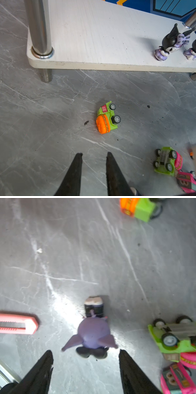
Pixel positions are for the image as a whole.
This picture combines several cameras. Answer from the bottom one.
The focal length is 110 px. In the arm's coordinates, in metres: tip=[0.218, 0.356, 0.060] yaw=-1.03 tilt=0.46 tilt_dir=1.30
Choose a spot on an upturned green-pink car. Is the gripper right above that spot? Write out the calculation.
Upturned green-pink car: at (183, 337)
Where the gripper would land: (87, 348)
Offset right in the picture ≈ 0.081 m
Offset up in the picture ≈ 0.014 m
Picture right, in the arm's axes = (cos(yaw), sin(yaw)) = (cos(-1.03), sin(-1.03)) = (0.515, -0.857)
Picture up, in the arm's axes = (-sin(yaw), cos(yaw)) = (0.857, 0.515)
Move = offset right × picture right + offset up × picture up = 0.081 × (0.515, -0.857) + 0.014 × (0.857, 0.515) = (0.054, -0.062) m
New position = tip + move = (0.218, 0.356) + (0.054, -0.062) = (0.272, 0.294) m
Distance to move = √(0.054² + (-0.062)²) = 0.082 m
Lined up (within 0.02 m)? 0.082 ≥ 0.02, so no
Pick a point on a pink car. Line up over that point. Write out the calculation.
Pink car: at (176, 379)
Where the gripper would land: (87, 348)
Offset right in the picture ≈ 0.082 m
Offset up in the picture ≈ -0.030 m
Picture right, in the arm's axes = (cos(yaw), sin(yaw)) = (cos(-1.03), sin(-1.03)) = (0.515, -0.857)
Picture up, in the arm's axes = (-sin(yaw), cos(yaw)) = (0.857, 0.515)
Move = offset right × picture right + offset up × picture up = 0.082 × (0.515, -0.857) + (-0.030) × (0.857, 0.515) = (0.017, -0.086) m
New position = tip + move = (0.218, 0.356) + (0.017, -0.086) = (0.235, 0.270) m
Distance to move = √(0.017² + (-0.086)²) = 0.088 m
Lined up already (within 0.02 m)? 0.088 ≥ 0.02, so no
